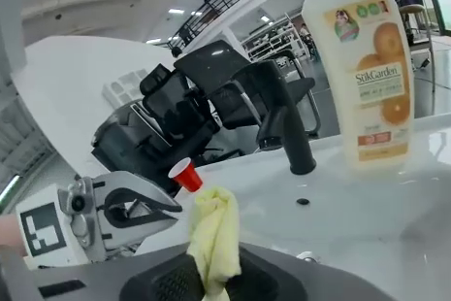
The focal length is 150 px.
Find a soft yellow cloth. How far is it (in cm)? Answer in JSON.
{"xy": [213, 249], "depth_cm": 8.7}
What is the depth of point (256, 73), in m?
0.162
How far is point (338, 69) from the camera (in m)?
0.108
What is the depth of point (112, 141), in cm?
117.8
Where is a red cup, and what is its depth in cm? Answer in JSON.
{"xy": [183, 172], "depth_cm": 35.8}
